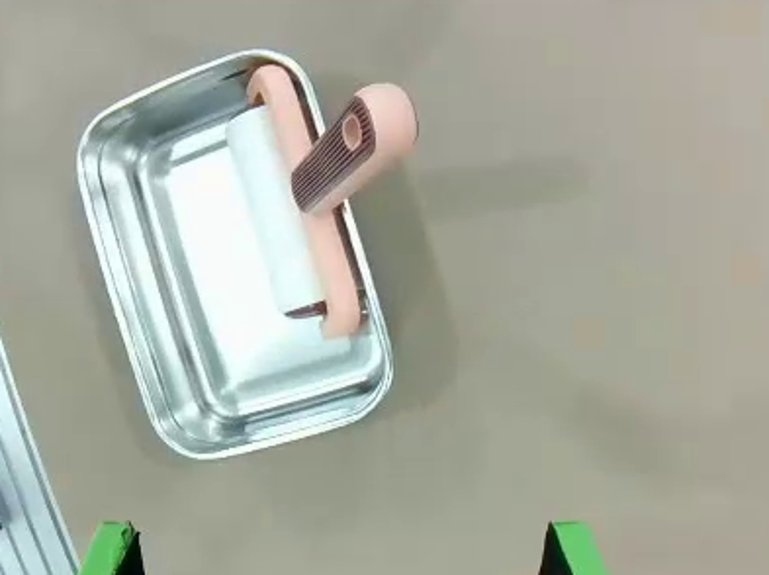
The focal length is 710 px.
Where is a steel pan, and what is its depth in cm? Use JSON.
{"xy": [184, 261], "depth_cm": 38.7}
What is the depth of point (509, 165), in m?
0.356
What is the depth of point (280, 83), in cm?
31.4
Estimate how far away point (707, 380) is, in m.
0.354
